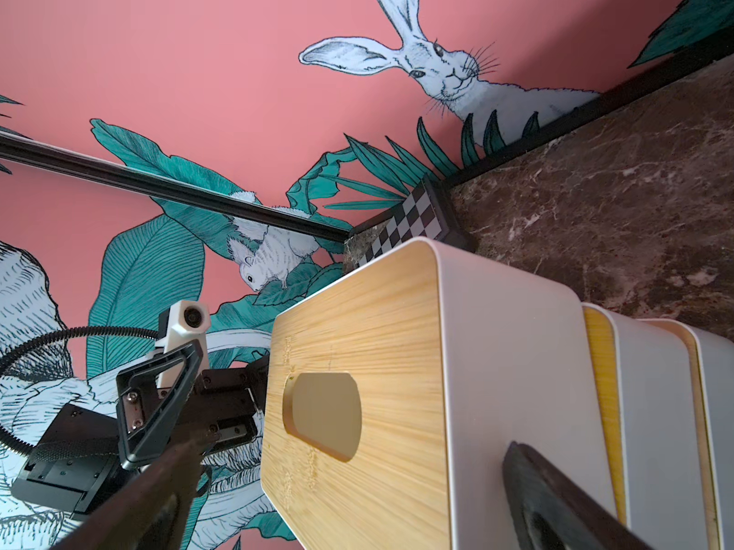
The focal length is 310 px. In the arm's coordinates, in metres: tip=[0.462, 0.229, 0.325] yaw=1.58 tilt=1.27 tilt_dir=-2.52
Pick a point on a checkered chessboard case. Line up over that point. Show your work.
Checkered chessboard case: pixel (422, 216)
Where the gripper would land: (397, 457)
Error right in the picture ≈ -0.209 m (measured parallel to the ground, though from here the point appears right of the landing spot)
Error up in the picture ≈ 0.305 m
Picture right, in the arm's axes = (cos(yaw), sin(yaw)) = (cos(1.58), sin(1.58)) = (-0.009, 1.000)
Picture up, in the arm's axes = (-sin(yaw), cos(yaw)) = (-1.000, -0.009)
Move = error right × picture right + error up × picture up = -0.209 × (-0.009, 1.000) + 0.305 × (-1.000, -0.009) = (-0.303, -0.212) m
Goal = tip + move = (0.462, 0.229) + (-0.303, -0.212) = (0.159, 0.017) m
Distance to move = √((-0.303)² + (-0.212)²) = 0.370 m
Lined up already (within 0.02 m)? 0.370 ≥ 0.02, so no
